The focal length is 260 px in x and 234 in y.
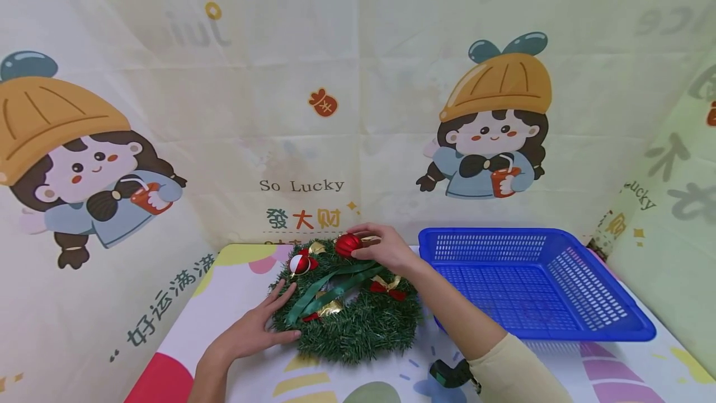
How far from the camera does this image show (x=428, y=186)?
2.087ft

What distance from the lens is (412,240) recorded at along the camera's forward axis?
703 mm

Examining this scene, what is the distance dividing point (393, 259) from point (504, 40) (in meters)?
0.47

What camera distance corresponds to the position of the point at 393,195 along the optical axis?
652mm

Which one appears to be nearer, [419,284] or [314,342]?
[419,284]

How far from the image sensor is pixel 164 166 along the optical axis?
590mm

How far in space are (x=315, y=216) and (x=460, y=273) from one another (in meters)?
0.40

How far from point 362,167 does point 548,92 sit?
1.332ft

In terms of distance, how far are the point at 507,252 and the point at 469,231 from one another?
4.96 inches

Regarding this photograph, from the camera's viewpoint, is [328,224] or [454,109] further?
[328,224]

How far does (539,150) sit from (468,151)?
15.8 centimetres

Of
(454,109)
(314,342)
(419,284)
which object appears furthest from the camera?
(454,109)

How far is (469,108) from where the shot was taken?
529 millimetres

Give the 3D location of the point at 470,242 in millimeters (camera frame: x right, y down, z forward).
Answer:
(273, 113, 631)

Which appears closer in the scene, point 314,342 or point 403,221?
point 314,342

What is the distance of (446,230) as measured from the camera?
608 mm

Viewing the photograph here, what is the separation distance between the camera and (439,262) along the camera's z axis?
25.37 inches

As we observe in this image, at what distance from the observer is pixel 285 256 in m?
0.70

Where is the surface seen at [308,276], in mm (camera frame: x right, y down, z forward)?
(-110, 182, 562)

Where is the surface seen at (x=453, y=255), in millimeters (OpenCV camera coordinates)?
(235, 151, 646)

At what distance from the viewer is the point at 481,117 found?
0.54 metres

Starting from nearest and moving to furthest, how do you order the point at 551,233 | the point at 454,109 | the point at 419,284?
the point at 419,284 < the point at 454,109 < the point at 551,233

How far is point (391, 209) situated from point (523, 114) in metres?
0.36
